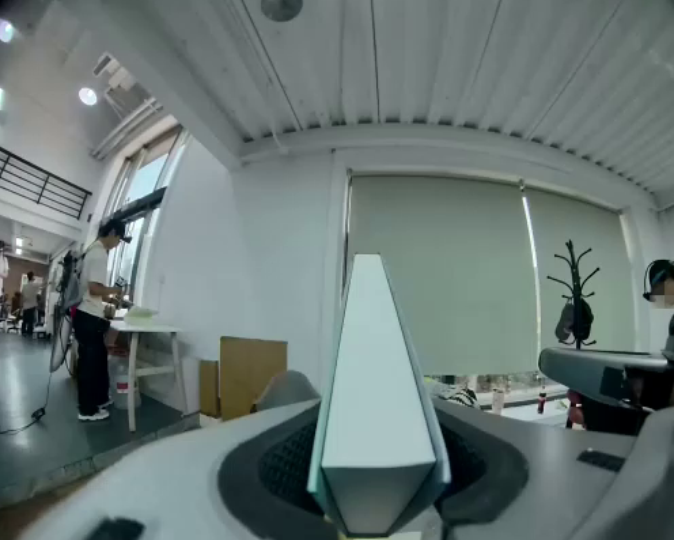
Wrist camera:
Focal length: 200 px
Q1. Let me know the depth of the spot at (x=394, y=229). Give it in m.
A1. ~1.77m.

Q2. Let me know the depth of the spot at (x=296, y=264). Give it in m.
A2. ~1.67m.

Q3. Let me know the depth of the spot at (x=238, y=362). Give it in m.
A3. ~1.53m.

